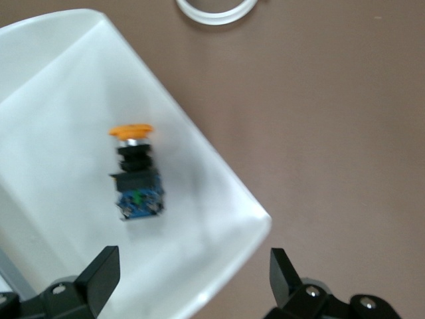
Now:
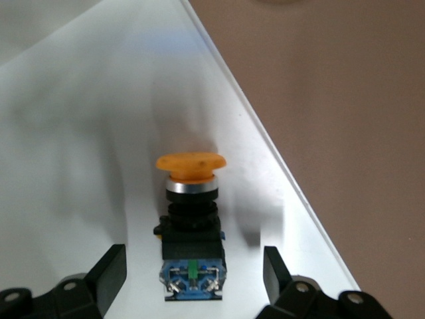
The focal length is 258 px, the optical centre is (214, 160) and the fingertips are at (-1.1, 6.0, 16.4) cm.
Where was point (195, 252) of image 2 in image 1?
[137, 185]
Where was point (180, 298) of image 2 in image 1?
[131, 217]
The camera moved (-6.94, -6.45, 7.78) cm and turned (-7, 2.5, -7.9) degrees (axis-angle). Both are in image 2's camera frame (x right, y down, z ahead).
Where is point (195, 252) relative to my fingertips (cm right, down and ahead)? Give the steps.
In image 1: (137, 185)
Lens distortion: small
Without the rotation = (137, 185) rotated by (7, -2.5, 7.9) degrees = (124, 142)
Shift in y = 142 - 252 = -110 px
Pixels from centre = 142 - 160 = -18 px
Depth = (focal length * move down - pixels from centre * move ahead) / shift = (258 * (-6.45) - (-18) * 7.78) / (-110) = (-1664.1 - (-140.04)) / (-110) = -1524.06 / (-110) = 13.9 cm
Right of the camera = (x - centre x) * depth / focal length = (195 - 214) * 13.9 / 258 = -1.0 cm
Down from the camera = (y - centre y) * depth / focal length = (252 - 160) * 13.9 / 258 = 5.0 cm
Offset = (right, down, depth) - fingertips = (-1.0, 5.0, 13.9) - (-1.1, 6.0, 16.4) = (0.1, -1.0, -2.5) cm
Between the fingers? maybe
